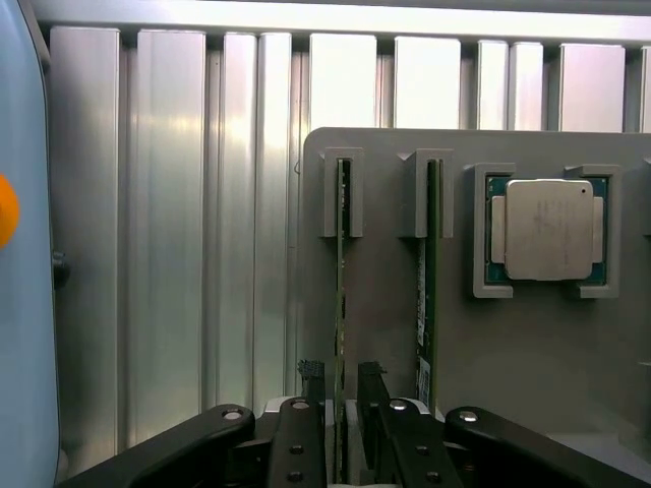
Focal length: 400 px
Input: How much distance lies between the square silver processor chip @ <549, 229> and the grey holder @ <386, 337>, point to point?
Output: About 84 millimetres.
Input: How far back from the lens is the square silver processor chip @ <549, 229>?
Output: The camera is 169 millimetres from the square silver processor chip @ <549, 229>.
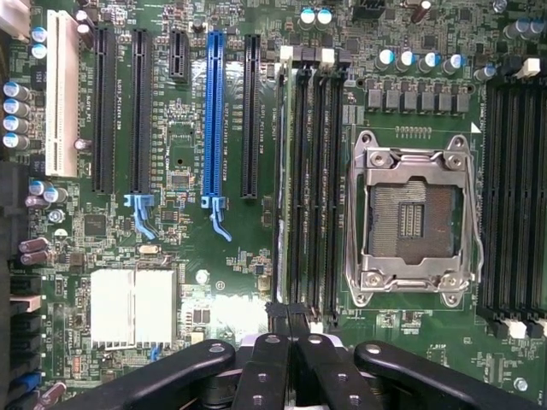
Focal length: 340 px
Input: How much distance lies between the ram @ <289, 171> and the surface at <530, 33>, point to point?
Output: About 165 millimetres.
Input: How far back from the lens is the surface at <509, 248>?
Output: The camera is 201 millimetres from the surface at <509, 248>.
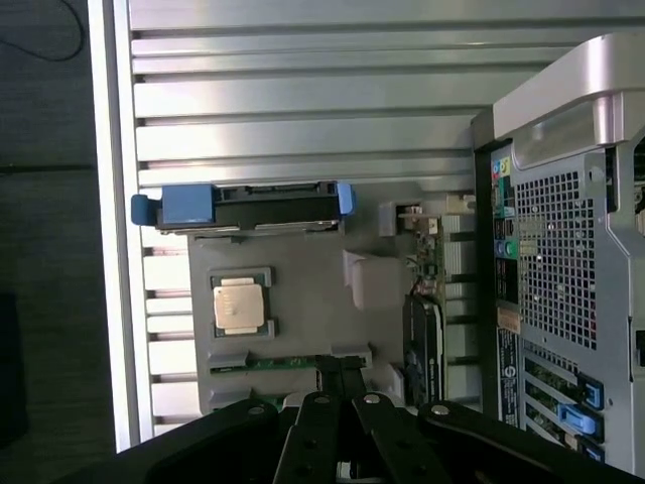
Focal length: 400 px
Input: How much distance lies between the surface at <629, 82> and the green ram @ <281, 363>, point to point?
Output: About 311 millimetres.
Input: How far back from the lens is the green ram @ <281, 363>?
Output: The camera is 352 millimetres from the green ram @ <281, 363>.
